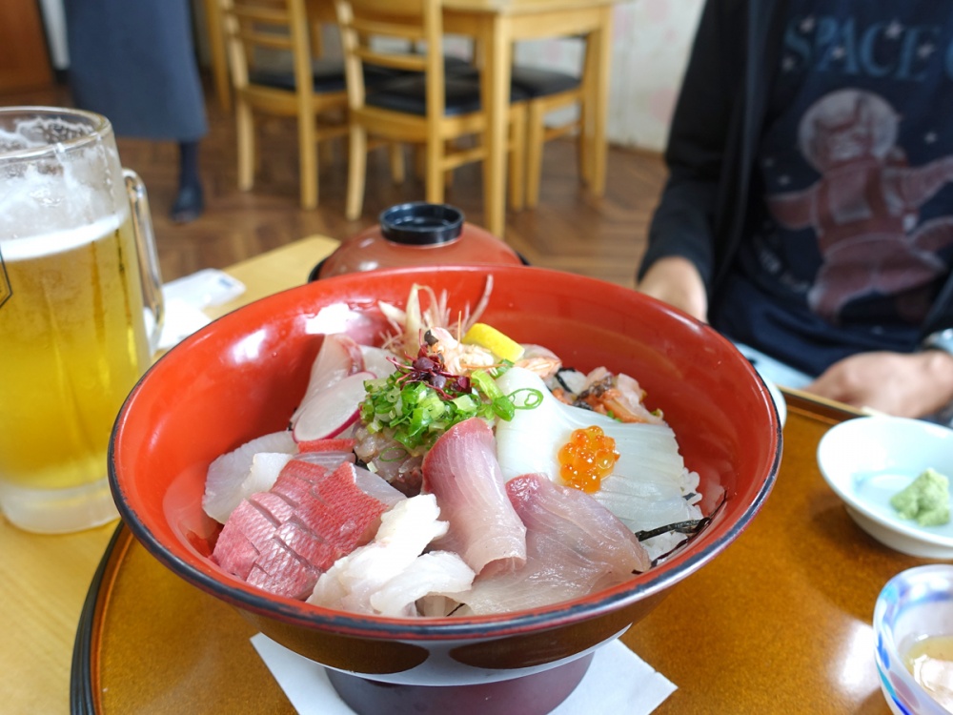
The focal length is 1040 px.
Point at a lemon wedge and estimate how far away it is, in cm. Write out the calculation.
Location: (494, 341)
Edges: (468, 330), (522, 355)
Size in pixels = √((522 − 468)² + (355 − 330)²) = 60 px
True size ≈ 2.1 cm
Distance from the camera = focal length × true size / size in pixels = 1040 × 2.1 / 60 = 36.4 cm
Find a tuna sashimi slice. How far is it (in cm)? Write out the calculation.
Location: (559, 549)
Edges: (460, 601), (618, 520)
Size in pixels = √((618 − 460)² + (601 − 520)²) = 178 px
True size ≈ 5.0 cm
Distance from the camera = focal length × true size / size in pixels = 1040 × 5.0 / 178 = 29.2 cm
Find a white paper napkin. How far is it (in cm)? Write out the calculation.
Location: (193, 302)
Edges: (158, 345), (227, 274)
Size in pixels = √((227 − 158)² + (345 − 274)²) = 99 px
True size ≈ 4.9 cm
Distance from the camera = focal length × true size / size in pixels = 1040 × 4.9 / 99 = 51.5 cm
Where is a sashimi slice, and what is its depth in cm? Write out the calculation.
Location: (631, 447)
Edges: (497, 384), (690, 493)
Size in pixels = √((690 − 497)² + (493 − 384)²) = 222 px
True size ≈ 6.9 cm
Distance from the camera = focal length × true size / size in pixels = 1040 × 6.9 / 222 = 32.3 cm
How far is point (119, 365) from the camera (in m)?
0.368
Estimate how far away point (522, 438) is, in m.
0.318
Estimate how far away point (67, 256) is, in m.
0.336
